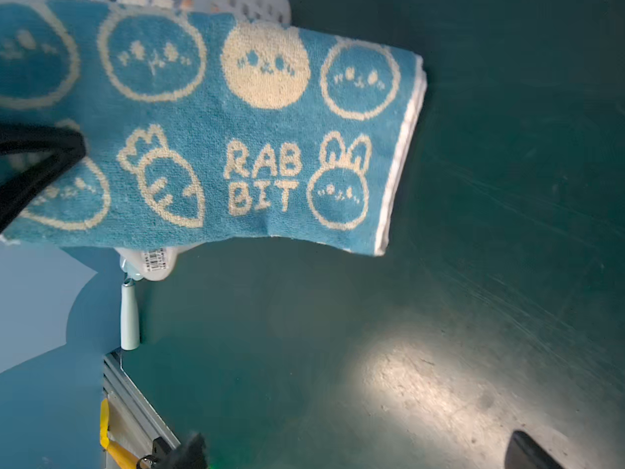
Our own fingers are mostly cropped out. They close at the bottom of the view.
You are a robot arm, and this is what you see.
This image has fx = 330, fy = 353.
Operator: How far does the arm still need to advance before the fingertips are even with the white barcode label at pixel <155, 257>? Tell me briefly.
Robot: 173 mm in the pointing direction.
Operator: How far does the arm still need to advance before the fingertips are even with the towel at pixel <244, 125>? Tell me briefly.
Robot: 175 mm in the pointing direction.
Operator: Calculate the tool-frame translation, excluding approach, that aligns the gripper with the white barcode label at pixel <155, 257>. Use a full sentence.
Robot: Move the gripper 146 mm to the left and 24 mm down.
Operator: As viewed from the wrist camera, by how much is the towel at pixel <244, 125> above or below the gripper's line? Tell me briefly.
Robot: It's 65 mm up.
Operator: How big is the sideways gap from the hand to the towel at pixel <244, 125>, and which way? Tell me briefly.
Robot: Should be 65 mm to the left.
